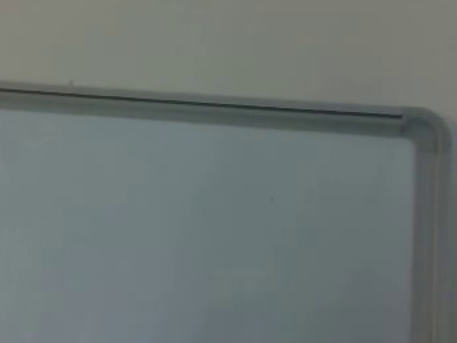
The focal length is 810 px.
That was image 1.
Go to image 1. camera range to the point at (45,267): 40 centimetres
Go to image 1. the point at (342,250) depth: 40 centimetres
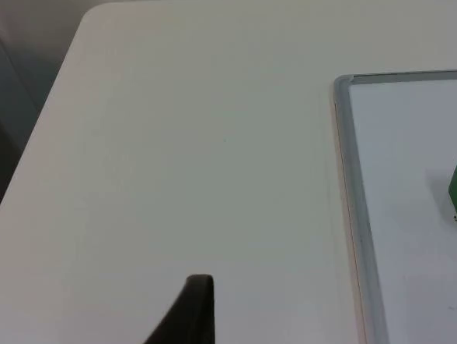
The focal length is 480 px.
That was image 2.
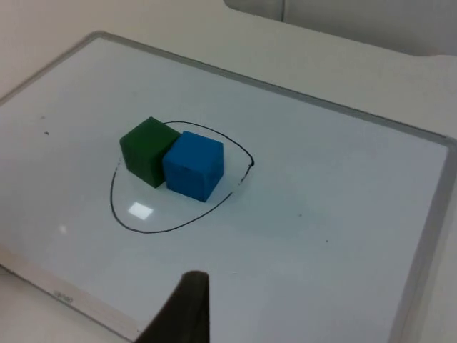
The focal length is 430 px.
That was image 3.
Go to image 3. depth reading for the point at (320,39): 73 centimetres
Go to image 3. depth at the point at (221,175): 50 centimetres
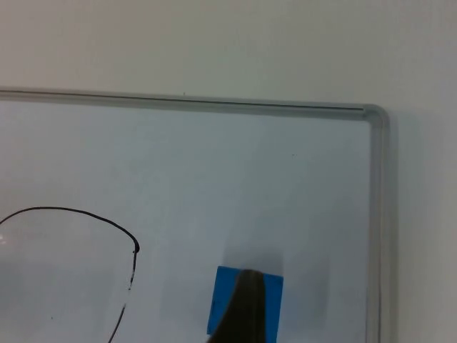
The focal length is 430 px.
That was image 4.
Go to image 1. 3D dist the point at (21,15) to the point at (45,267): 16 centimetres
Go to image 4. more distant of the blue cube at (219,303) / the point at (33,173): the point at (33,173)
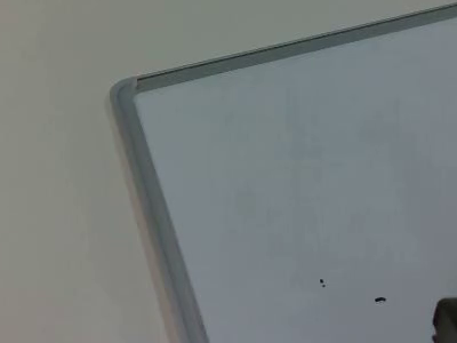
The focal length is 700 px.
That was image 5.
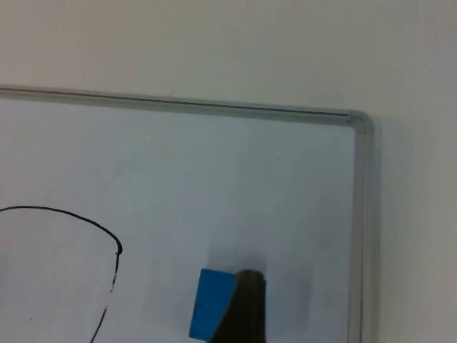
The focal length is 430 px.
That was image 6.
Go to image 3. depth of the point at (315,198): 49 centimetres
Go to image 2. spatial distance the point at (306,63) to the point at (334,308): 32 centimetres
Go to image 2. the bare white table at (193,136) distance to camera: 54 centimetres
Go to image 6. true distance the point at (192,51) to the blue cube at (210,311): 28 centimetres
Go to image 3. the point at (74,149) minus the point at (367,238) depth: 8 centimetres
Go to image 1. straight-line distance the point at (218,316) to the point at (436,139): 15 centimetres
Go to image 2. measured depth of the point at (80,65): 64 centimetres
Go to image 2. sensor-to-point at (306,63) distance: 60 centimetres
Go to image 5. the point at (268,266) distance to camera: 43 centimetres
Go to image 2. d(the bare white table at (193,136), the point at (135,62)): 16 centimetres
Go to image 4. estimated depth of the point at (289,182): 40 centimetres
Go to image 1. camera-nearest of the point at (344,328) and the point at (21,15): the point at (344,328)
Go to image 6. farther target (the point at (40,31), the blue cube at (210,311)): the point at (40,31)
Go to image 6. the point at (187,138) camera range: 43 centimetres
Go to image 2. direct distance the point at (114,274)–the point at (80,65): 33 centimetres
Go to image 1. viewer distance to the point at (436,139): 43 centimetres
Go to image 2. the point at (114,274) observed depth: 43 centimetres
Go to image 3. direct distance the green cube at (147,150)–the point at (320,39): 41 centimetres
